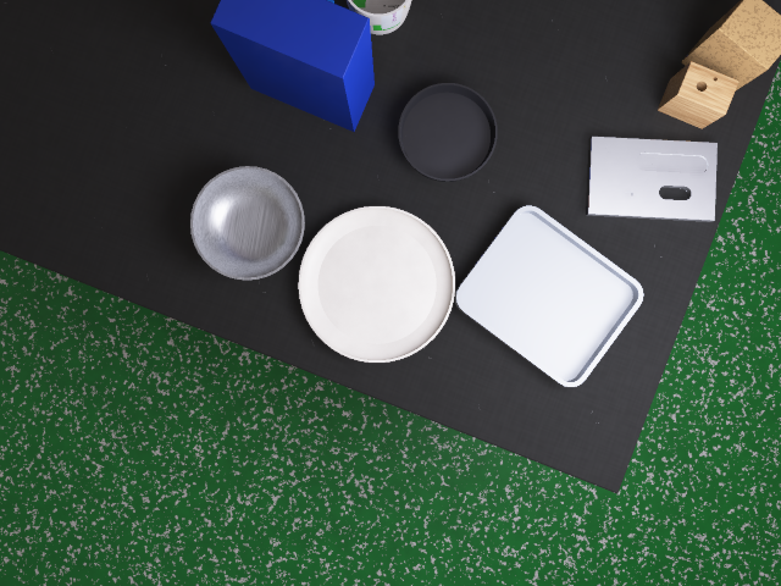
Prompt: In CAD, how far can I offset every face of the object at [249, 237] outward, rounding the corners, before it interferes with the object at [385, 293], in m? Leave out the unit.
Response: 0.014

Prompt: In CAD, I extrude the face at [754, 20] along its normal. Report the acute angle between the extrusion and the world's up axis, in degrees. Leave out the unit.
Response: 0

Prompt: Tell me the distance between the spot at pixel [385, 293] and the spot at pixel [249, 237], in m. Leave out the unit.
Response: 0.181

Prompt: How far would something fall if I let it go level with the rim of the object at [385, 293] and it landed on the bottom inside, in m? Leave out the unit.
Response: 0.012

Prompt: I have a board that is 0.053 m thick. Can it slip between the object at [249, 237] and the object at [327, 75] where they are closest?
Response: yep

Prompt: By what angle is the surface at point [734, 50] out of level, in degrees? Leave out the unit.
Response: 89

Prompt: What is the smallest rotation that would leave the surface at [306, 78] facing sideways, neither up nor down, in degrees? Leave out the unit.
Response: 0

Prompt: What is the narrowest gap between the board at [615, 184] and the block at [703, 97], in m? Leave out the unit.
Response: 0.019

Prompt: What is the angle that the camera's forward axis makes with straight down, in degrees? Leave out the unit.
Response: 2

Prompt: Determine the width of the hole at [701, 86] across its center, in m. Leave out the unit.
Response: 0.012

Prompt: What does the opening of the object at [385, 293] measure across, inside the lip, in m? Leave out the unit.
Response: 0.185

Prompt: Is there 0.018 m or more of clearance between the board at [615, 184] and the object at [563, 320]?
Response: yep

